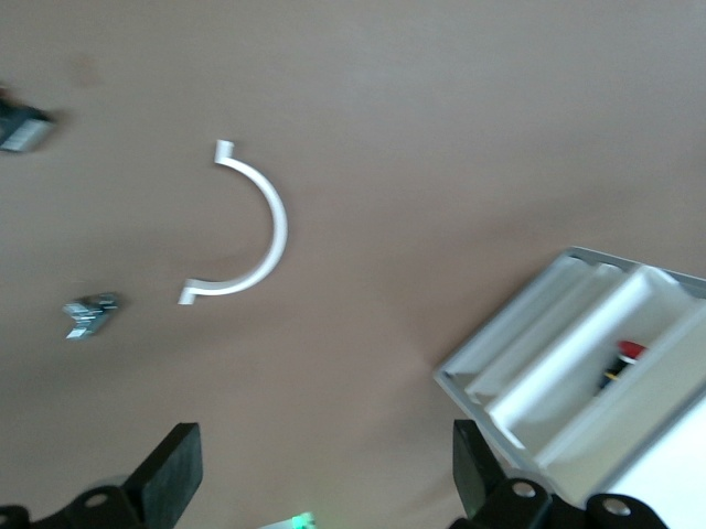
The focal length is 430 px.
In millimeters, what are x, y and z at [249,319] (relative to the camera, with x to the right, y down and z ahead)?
(-136, 64, 546)

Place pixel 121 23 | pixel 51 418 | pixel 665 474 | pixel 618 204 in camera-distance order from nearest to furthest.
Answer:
pixel 665 474 → pixel 121 23 → pixel 51 418 → pixel 618 204

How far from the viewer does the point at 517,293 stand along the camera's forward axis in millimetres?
638

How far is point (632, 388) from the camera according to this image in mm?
428

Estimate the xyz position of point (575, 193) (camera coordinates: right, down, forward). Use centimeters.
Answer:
(31.8, -11.1, 61.9)

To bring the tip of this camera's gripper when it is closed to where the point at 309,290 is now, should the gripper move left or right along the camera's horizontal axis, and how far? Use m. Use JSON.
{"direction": "left", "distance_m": 0.051}

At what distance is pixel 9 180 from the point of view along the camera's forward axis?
44.0 centimetres

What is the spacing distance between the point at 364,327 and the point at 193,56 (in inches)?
15.16

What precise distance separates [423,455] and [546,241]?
383 mm

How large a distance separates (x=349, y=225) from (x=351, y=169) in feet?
0.230

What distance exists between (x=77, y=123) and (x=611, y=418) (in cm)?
62.3

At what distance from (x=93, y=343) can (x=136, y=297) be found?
3.00 inches

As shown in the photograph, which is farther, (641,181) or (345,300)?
(641,181)

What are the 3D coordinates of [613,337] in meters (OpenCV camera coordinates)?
(0.307, 0.082, 0.505)

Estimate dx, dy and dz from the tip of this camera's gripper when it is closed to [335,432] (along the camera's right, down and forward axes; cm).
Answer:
(-2.0, 17.7, 46.0)

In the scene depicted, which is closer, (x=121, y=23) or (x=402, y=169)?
(x=121, y=23)

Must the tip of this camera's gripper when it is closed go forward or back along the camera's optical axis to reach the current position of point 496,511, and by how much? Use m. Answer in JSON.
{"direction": "back", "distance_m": 0.069}

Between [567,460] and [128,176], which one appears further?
[128,176]

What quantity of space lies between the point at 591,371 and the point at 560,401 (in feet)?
0.170

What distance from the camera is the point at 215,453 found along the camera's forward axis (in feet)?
1.916

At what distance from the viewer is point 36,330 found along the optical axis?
485mm

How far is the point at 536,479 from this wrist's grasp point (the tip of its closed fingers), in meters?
0.346

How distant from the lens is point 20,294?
471 mm

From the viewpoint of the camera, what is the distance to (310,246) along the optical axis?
54.2cm

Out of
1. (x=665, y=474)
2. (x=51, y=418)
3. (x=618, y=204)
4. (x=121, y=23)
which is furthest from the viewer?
(x=618, y=204)

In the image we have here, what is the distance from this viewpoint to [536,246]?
0.625 metres

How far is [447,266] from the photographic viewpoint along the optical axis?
1.960 feet
